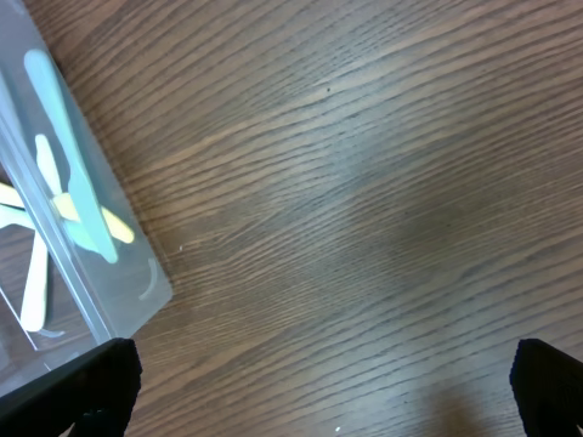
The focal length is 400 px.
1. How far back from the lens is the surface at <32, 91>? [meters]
Roughly 0.324 meters.
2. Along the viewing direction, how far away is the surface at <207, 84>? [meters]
Roughly 0.298 meters.
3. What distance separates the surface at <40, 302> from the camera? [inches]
Roughly 14.2 inches.
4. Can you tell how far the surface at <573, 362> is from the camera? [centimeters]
Roughly 7.3 centimeters.
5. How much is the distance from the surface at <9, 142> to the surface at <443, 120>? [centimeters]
Roughly 27.5 centimeters.
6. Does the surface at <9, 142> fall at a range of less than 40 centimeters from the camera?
Yes.
